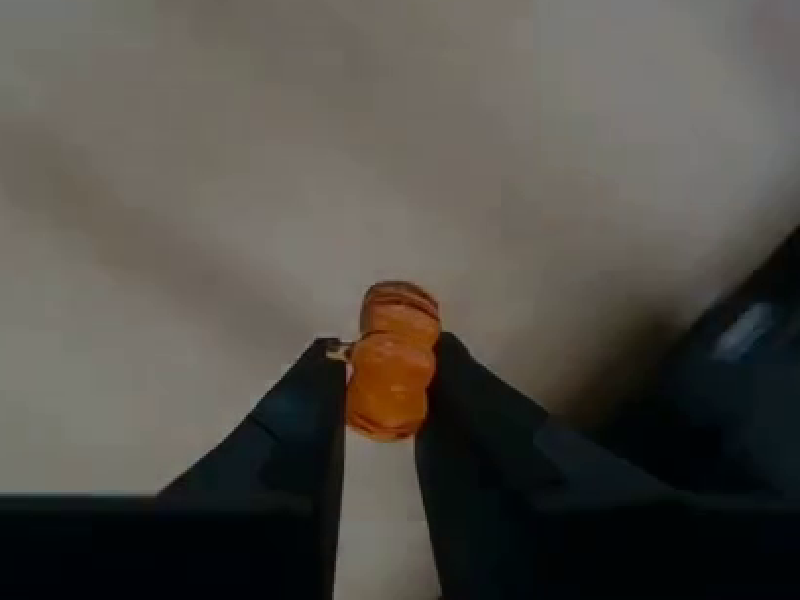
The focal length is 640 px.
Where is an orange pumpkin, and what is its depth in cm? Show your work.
Position in the image: (394, 360)
Endpoints: (345, 352), (435, 370)
Size in pixels = sqrt((435 - 345)**2 + (370 - 352)**2) = 92 px
Real size ~ 1.3 cm
Distance = focal length * real size / size in pixels = 640 * 1.3 / 92 = 9.0 cm
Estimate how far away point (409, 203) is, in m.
0.172
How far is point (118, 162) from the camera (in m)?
0.156
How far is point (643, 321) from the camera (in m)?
0.198
